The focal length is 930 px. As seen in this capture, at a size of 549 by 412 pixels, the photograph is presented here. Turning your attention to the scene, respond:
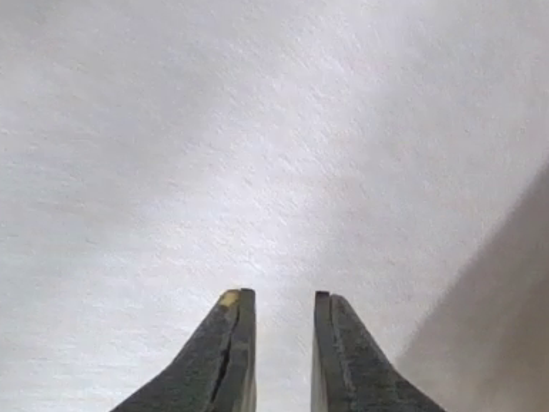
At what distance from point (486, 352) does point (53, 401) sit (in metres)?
0.15

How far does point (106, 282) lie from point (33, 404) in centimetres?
3.8

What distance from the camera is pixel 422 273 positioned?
286mm

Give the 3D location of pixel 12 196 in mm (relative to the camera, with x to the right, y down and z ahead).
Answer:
(-56, -2, 197)

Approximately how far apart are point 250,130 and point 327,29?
3.0 centimetres

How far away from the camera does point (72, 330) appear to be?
0.23 m

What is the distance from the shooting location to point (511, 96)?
26.2cm

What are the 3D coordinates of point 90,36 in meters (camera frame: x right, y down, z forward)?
(-0.037, -0.034, 0.187)

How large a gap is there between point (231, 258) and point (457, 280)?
0.294ft

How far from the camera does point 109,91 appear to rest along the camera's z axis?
0.641 ft

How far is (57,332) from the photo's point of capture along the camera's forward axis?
22.4cm

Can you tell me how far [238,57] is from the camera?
0.681ft

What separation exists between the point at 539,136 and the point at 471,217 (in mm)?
32

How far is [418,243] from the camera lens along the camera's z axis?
0.28 meters

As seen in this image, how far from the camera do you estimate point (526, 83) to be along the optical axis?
262 millimetres

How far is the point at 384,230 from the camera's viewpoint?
0.869 feet

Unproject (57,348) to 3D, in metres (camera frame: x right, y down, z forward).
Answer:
(-0.053, 0.035, 0.226)
